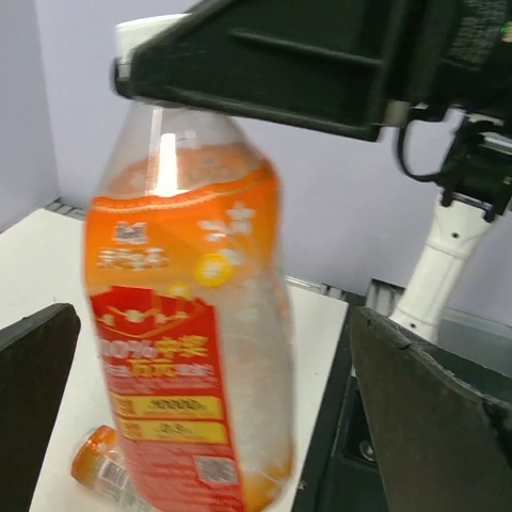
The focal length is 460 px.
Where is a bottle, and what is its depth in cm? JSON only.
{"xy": [185, 283], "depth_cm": 13.6}
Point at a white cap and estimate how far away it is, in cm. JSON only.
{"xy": [138, 31], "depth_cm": 14.5}
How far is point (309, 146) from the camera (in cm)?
81.7
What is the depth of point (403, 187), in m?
0.80
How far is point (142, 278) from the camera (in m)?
0.14
